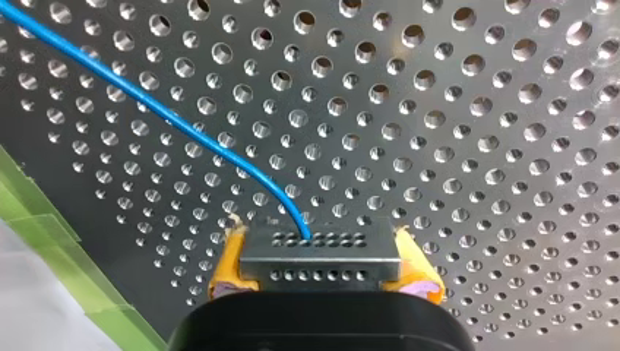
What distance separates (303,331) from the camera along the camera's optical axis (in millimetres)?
76

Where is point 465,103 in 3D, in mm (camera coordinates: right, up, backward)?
(68, 38, -196)

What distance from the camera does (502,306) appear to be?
0.28 m

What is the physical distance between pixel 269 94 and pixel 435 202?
0.10 metres

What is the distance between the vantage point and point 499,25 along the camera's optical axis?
175mm

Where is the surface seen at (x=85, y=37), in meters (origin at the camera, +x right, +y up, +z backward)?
(-0.102, 0.068, -0.199)

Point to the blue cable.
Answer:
[168, 113]

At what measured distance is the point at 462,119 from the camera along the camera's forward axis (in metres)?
0.20

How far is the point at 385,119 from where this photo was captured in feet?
0.68

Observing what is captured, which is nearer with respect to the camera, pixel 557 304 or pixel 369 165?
pixel 369 165

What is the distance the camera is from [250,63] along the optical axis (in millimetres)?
199

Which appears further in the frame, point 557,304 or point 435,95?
point 557,304

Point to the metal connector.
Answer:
[320, 252]

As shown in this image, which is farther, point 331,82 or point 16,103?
point 16,103

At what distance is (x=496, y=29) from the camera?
17.8 centimetres

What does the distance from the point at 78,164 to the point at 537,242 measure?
25.8cm

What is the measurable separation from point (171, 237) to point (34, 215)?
0.288ft

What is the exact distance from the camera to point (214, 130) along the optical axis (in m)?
0.22
